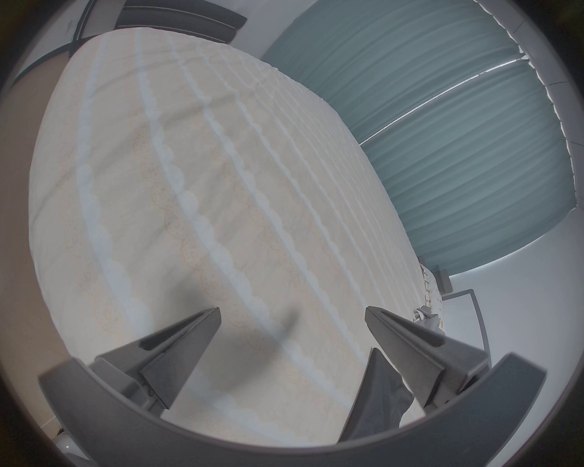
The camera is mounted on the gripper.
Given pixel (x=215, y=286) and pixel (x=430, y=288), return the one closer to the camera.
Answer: Pixel (x=215, y=286)
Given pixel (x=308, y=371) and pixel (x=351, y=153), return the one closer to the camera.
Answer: Pixel (x=308, y=371)
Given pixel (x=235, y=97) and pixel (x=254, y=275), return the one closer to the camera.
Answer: Pixel (x=254, y=275)
